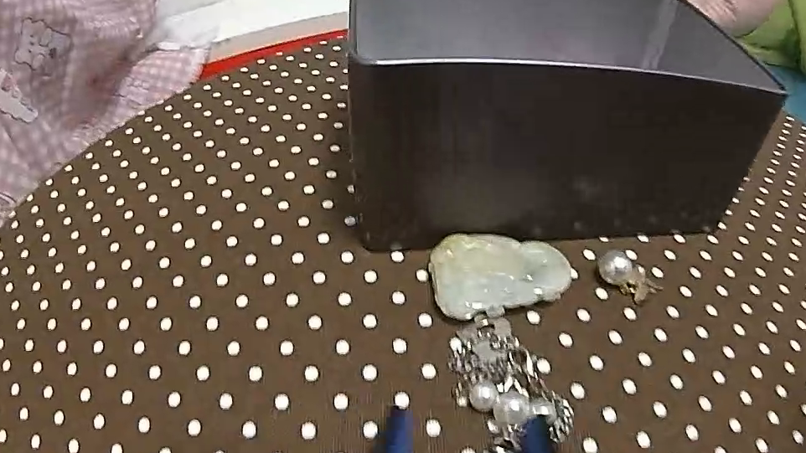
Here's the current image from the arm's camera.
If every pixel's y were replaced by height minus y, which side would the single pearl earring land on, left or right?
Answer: right
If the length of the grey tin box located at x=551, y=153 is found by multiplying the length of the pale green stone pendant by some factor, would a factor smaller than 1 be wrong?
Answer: yes
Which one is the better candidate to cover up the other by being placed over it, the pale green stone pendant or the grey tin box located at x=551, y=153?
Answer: the grey tin box
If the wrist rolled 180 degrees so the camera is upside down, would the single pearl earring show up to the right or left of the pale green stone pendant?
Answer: left
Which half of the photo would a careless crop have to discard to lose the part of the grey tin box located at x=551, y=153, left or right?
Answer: right
